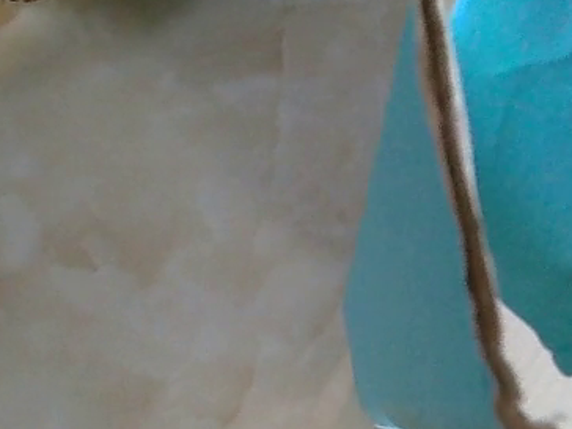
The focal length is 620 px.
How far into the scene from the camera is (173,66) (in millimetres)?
229

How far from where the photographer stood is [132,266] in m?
0.199

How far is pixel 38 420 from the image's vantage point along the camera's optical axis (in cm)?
18.1

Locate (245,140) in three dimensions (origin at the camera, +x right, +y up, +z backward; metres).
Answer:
(-0.014, 0.025, -0.217)

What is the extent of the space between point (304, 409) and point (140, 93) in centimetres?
12.3

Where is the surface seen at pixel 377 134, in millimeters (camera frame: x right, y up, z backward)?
(33, 28, -219)

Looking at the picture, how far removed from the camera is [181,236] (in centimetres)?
20.3

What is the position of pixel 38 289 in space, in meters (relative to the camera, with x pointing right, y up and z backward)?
(-0.076, -0.024, -0.196)

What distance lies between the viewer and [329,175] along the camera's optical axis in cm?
21.2

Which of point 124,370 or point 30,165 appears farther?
point 30,165

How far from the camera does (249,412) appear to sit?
0.182 meters

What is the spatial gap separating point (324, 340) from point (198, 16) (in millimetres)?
130

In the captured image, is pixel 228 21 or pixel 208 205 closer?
pixel 208 205

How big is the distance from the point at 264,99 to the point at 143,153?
4.6 cm

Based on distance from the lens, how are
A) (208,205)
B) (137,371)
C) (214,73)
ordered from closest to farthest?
(137,371), (208,205), (214,73)

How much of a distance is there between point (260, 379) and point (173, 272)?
44 millimetres

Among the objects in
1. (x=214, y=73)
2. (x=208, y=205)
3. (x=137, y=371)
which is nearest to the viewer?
(x=137, y=371)

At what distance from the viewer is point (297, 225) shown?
205 mm

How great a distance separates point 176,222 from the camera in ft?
0.673

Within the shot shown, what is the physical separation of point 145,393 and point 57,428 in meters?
0.026

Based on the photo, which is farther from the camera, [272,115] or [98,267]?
[272,115]

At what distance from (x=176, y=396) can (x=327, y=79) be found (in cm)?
12.2

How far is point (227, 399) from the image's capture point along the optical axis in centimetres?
18.3
